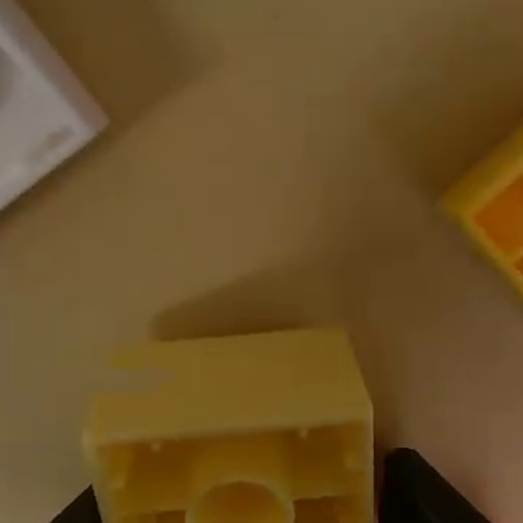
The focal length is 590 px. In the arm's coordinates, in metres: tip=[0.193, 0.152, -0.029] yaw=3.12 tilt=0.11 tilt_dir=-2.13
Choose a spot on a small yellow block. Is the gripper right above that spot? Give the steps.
Small yellow block: pixel (238, 394)
Where the gripper would land: (264, 491)
Gap right in the picture ≈ -0.004 m
Gap up in the picture ≈ 0.027 m
Picture right, in the arm's axes = (cos(yaw), sin(yaw)) = (cos(3.12), sin(3.12)) = (-1.000, 0.022)
Picture up, in the arm's axes = (-sin(yaw), cos(yaw)) = (-0.022, -1.000)
Move = gap right · picture right + gap up · picture up = -0.004 · (-1.000, 0.022) + 0.027 · (-0.022, -1.000) = (0.003, -0.027) m
Target = tip + move = (0.193, 0.152) + (0.003, -0.027) = (0.196, 0.125) m
Distance to move = √(0.003² + (-0.027)²) = 0.027 m
Lined up (within 0.02 m)? 0.027 ≥ 0.02, so no
